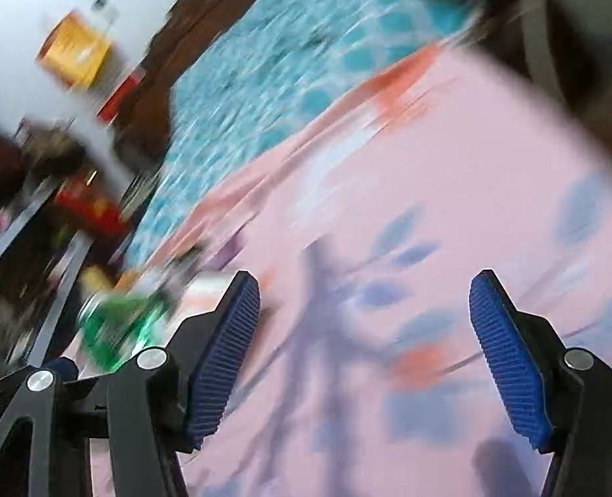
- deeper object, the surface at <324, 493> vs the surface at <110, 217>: The surface at <110, 217>
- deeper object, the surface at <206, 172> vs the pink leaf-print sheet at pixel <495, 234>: The surface at <206, 172>
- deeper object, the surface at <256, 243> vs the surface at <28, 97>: The surface at <28, 97>
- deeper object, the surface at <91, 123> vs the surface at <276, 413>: The surface at <91, 123>
